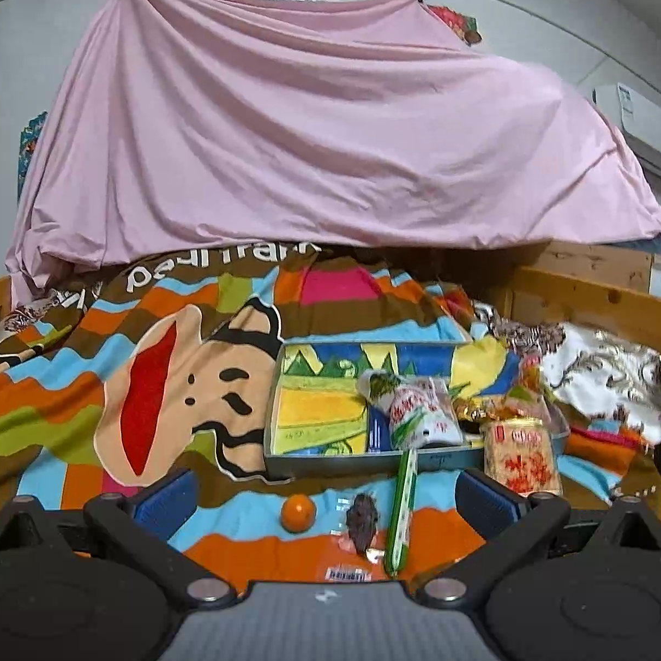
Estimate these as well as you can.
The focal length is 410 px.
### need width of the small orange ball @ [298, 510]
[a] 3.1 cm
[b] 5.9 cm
a

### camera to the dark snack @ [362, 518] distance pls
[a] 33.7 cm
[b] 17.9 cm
a

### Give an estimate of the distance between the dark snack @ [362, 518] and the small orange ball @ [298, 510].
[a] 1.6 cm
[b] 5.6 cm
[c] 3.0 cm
b

